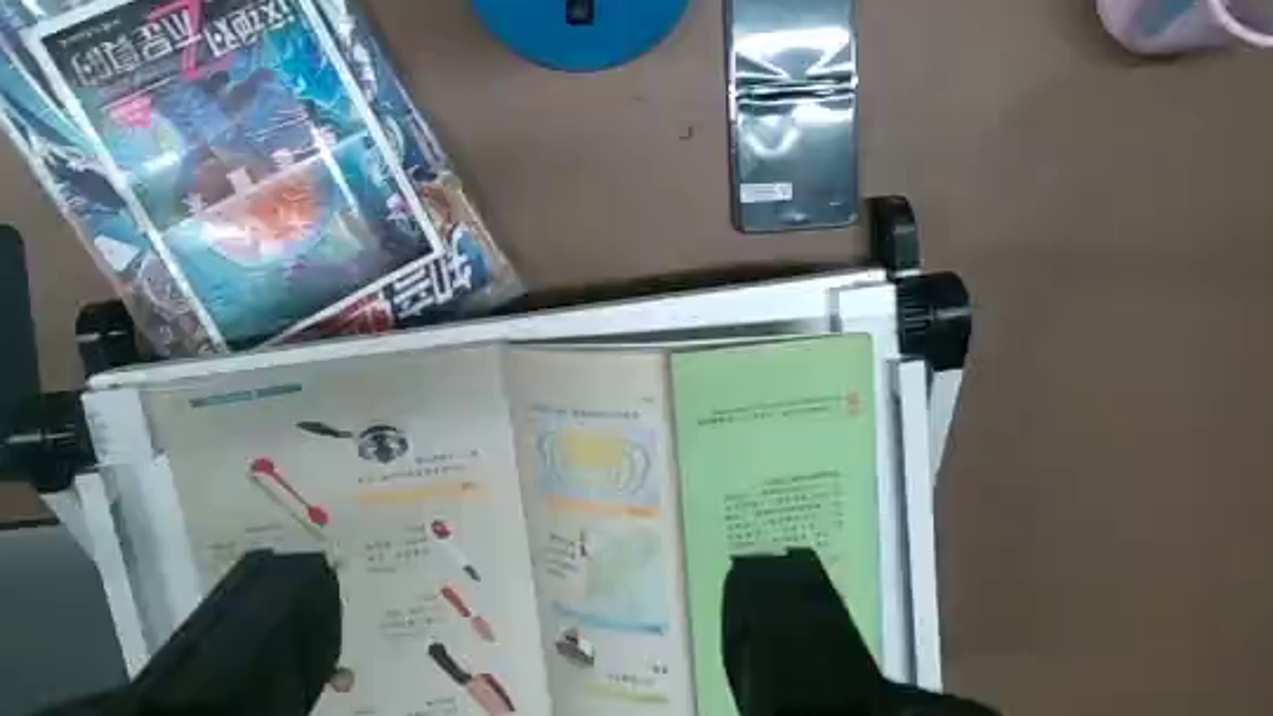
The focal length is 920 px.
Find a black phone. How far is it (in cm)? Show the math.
Position in the image: (788, 83)
Edges: (726, 88), (856, 84)
Size in the image = √((856 - 726)² + (88 - 84)²) = 130 px
True size ≈ 7.7 cm
Depth = focal length × true size / size in the image = 920 × 7.7 / 130 = 54.5 cm
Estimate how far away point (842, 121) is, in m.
0.540
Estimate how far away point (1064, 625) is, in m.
0.614
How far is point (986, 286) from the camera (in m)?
0.568
